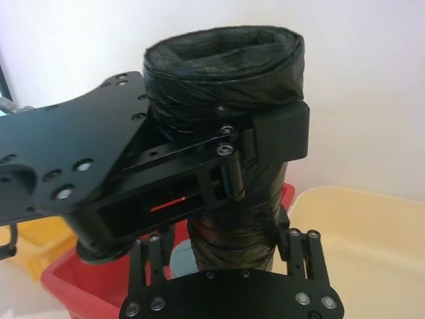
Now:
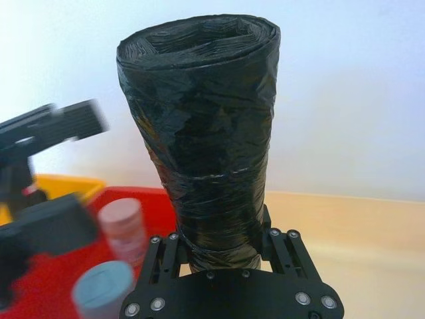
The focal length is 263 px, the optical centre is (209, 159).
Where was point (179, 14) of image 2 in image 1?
out of view
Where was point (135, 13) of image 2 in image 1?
out of view
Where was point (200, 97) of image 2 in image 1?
on the gripper
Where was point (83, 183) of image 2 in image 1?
hidden
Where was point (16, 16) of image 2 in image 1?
out of view
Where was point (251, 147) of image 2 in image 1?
on the gripper
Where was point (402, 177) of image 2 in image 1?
out of view
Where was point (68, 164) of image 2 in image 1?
hidden
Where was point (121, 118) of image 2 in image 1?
hidden
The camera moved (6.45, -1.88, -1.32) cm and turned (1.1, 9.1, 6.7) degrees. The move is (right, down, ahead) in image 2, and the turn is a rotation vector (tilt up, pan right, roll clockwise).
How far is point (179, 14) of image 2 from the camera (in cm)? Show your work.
Match in image 1: out of view, so can't triangulate
Estimated depth ≈ 32.5 cm
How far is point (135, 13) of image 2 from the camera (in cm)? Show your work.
Match in image 1: out of view, so can't triangulate
Estimated depth ≈ 33.8 cm
